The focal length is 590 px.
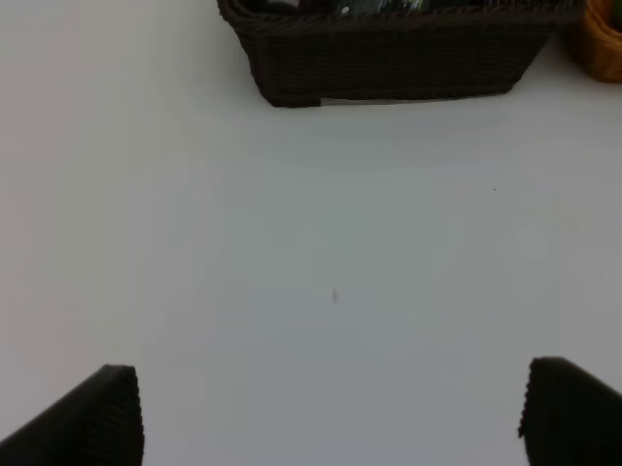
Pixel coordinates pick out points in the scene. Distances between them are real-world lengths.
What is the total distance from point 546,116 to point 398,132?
14.1 centimetres

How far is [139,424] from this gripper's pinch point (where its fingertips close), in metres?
0.041

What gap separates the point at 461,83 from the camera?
53.6 centimetres

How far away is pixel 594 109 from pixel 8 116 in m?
0.529

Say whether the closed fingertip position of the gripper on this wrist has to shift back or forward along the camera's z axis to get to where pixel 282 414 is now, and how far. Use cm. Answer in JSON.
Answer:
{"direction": "forward", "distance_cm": 25.4}

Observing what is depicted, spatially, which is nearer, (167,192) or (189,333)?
(189,333)

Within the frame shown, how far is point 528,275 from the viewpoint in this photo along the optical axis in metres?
0.447

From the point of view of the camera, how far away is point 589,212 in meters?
0.485

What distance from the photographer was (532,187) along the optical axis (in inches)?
19.60

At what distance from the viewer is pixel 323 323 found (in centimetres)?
41.5

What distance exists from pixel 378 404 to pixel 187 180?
0.777 ft

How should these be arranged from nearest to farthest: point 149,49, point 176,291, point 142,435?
point 142,435 → point 176,291 → point 149,49

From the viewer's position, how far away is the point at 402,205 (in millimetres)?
481

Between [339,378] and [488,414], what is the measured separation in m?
0.098

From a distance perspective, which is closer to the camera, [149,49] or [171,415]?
[171,415]

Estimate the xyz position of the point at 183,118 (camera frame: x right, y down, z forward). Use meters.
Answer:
(-0.118, -0.105, 0.526)

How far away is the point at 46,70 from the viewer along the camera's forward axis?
0.552 metres

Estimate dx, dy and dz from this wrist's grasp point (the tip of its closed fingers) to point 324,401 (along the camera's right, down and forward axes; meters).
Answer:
(0.002, 0.077, 0.259)

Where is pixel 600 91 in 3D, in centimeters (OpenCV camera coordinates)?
(27.3, -13.9, 57.2)

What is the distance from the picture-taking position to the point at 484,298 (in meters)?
0.433

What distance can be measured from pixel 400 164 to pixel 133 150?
0.746 ft

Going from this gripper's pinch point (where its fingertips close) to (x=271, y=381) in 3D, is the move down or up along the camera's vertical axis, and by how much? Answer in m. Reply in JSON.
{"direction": "down", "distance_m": 0.065}

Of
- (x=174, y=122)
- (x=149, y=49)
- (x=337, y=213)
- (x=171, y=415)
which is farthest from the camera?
(x=149, y=49)

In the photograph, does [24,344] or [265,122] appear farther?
[265,122]

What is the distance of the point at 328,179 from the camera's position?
0.494 metres

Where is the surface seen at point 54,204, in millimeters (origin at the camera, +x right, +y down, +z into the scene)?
(-204, -25, 465)

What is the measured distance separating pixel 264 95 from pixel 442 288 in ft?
0.779
